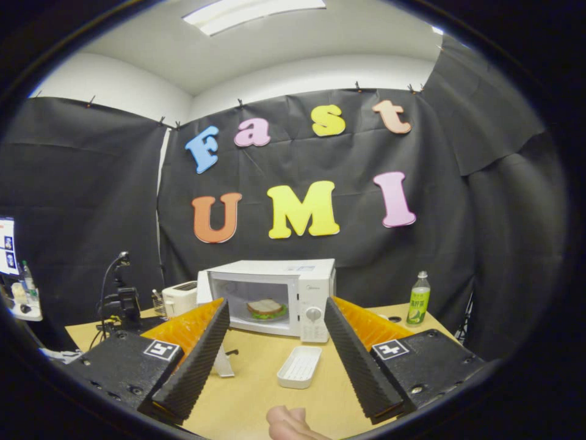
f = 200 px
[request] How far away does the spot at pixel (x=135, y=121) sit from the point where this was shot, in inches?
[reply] 37.9
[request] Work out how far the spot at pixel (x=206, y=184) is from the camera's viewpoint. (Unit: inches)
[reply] 43.7
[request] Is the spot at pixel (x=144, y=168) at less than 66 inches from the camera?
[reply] Yes
